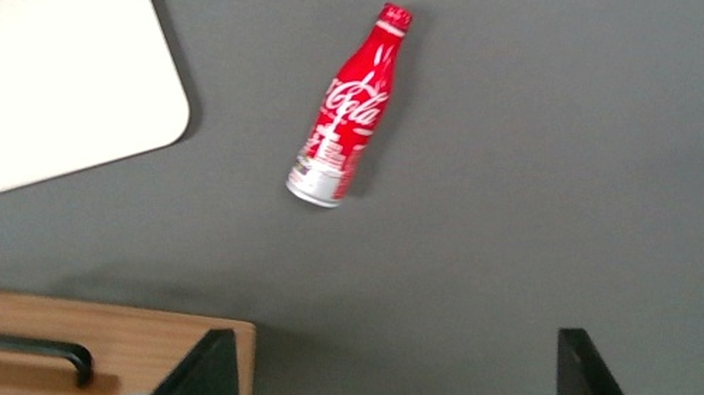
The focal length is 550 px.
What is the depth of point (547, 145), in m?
0.530
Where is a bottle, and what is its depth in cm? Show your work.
Location: (354, 102)
Opposite edges: (310, 202), (397, 5)
Span in the image = sqrt((397 - 310)^2 + (202 - 5)^2) = 215 px
Actual span: about 18.8 cm
Distance = focal length * actual span / span in the image = 550 * 18.8 / 215 = 48.1 cm
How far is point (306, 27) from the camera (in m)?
0.503
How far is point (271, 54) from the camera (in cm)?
50.6
